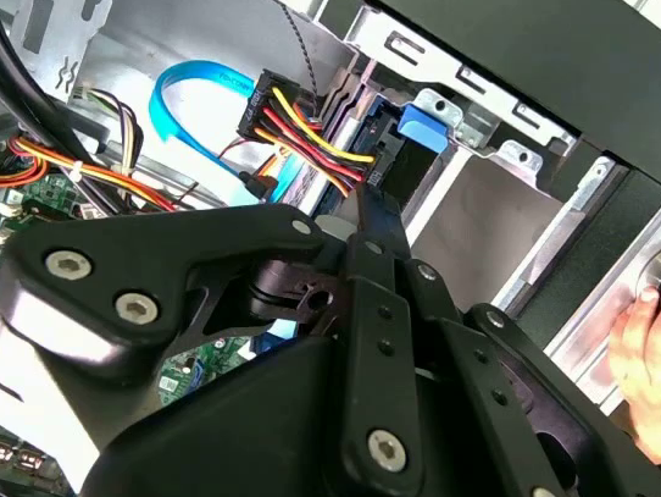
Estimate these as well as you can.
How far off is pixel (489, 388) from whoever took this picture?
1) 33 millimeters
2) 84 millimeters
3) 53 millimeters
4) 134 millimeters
2
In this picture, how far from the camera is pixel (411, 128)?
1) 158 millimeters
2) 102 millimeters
1
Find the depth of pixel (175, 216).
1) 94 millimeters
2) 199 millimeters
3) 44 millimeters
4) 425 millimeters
1
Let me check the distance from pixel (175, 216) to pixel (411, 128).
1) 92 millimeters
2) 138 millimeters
1
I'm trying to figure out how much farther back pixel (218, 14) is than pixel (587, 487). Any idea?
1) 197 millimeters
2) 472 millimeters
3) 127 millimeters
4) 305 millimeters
1
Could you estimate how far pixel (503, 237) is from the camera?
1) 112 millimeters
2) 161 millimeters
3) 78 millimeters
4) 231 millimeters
4
